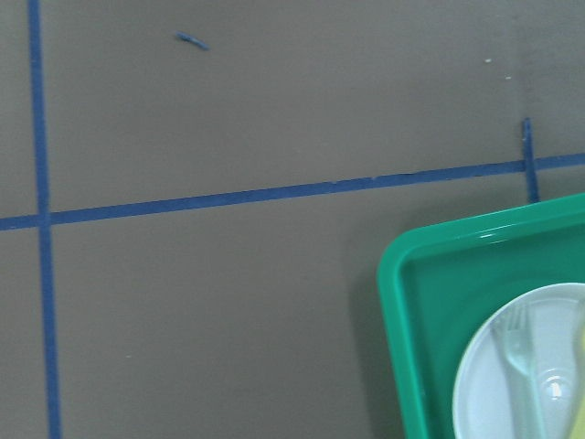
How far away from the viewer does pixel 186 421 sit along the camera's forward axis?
35.1cm

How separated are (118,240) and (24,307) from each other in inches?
3.71

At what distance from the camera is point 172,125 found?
36.2cm

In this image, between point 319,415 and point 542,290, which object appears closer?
point 542,290

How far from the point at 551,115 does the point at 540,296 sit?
15.8 cm

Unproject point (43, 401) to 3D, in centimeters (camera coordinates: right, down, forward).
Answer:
(-20.4, 14.7, 34.6)

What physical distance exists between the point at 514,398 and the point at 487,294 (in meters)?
0.080

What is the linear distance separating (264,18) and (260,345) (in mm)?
281

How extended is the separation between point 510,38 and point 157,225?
34.6 centimetres

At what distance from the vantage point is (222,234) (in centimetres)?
36.0

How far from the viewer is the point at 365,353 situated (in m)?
0.361

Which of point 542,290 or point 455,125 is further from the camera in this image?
point 455,125

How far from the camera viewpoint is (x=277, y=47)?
0.369 m

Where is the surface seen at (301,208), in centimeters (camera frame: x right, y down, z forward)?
(0.7, -1.1, 36.4)

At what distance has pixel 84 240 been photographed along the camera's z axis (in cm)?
35.4

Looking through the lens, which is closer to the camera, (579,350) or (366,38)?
(579,350)

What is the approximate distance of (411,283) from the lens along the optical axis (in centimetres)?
33.6

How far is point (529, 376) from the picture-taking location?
0.328 metres

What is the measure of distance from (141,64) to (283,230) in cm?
18.7

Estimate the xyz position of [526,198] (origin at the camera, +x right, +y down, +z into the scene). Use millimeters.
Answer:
(202, -19, 365)

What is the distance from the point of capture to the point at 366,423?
0.359 meters
